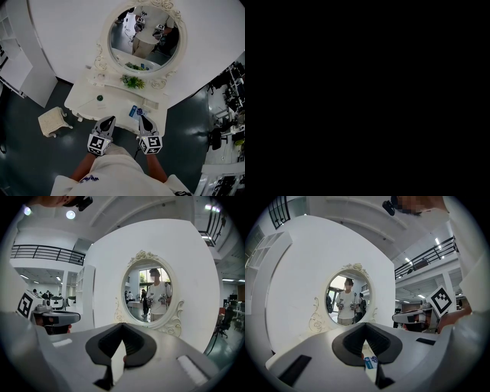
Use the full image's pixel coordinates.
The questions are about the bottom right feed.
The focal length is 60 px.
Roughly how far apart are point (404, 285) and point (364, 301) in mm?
2997

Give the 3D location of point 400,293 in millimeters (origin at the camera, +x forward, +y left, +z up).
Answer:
(4037, -2578, 27)

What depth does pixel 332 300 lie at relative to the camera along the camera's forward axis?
0.481 metres

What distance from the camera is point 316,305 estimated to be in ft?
1.290

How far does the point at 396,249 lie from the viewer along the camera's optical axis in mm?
3459

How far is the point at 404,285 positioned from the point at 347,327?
337.2cm

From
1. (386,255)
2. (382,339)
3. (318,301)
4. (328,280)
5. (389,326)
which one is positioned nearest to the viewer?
(382,339)

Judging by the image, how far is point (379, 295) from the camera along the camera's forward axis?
2.368ft

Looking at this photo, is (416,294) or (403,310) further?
(403,310)

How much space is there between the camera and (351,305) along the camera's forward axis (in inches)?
21.59

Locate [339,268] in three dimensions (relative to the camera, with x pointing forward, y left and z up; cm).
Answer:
(52.5, 27.1, 25.0)

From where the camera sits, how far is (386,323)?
0.710 meters

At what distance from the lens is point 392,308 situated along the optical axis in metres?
0.803

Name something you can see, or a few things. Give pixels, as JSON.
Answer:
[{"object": "mirror", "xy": [346, 297]}]

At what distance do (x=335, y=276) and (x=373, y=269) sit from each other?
0.491 meters

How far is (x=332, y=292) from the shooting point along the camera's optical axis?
0.493 m

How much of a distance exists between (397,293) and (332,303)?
4655mm

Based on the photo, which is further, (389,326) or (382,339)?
(389,326)
